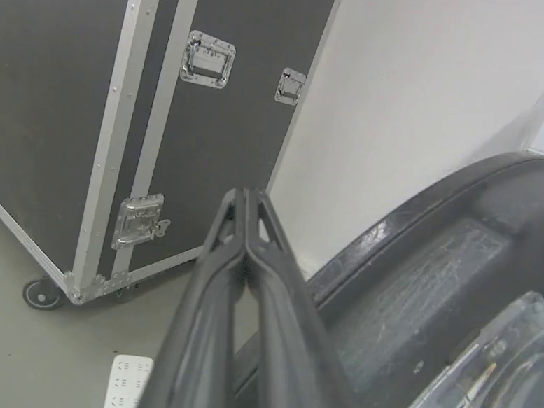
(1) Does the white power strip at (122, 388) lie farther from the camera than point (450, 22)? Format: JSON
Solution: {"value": false}
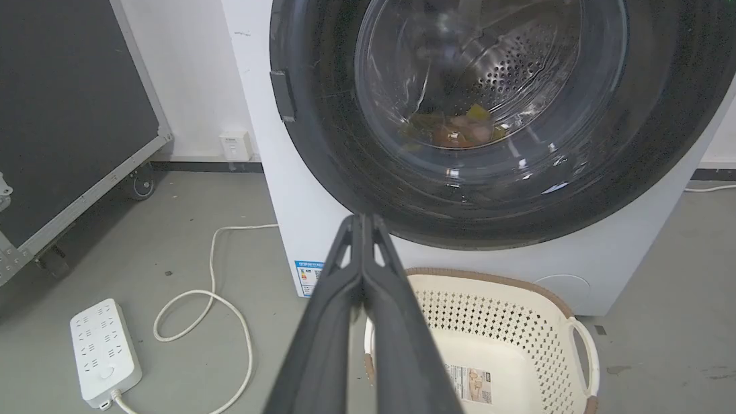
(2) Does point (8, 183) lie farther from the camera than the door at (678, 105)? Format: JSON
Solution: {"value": true}
